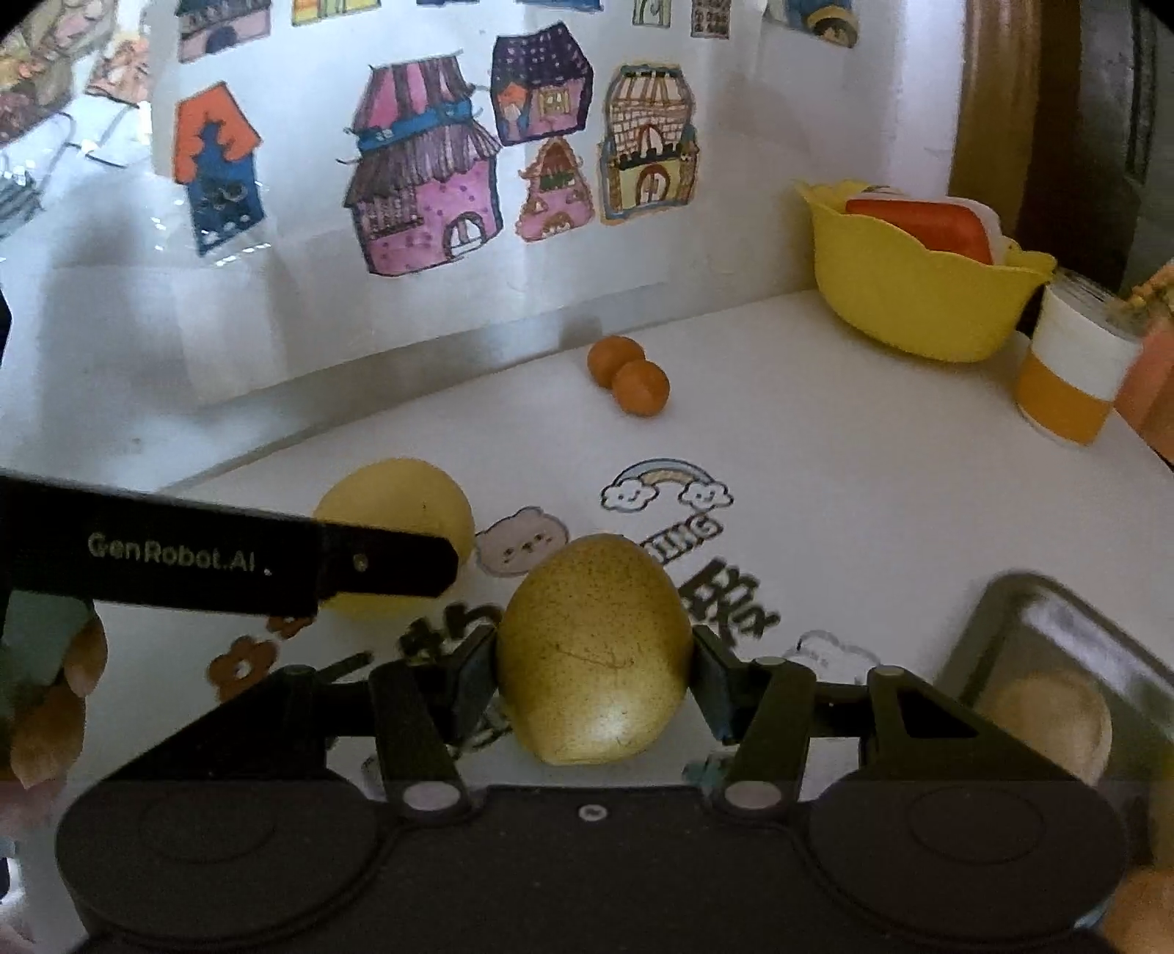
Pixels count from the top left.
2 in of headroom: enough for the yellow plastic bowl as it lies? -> nope
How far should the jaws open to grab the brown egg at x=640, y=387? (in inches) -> 1.2
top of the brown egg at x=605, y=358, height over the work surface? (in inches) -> 0.9
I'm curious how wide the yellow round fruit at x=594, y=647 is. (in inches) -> 1.8
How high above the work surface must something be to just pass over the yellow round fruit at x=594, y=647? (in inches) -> 2.7
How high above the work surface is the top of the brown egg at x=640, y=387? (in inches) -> 0.9
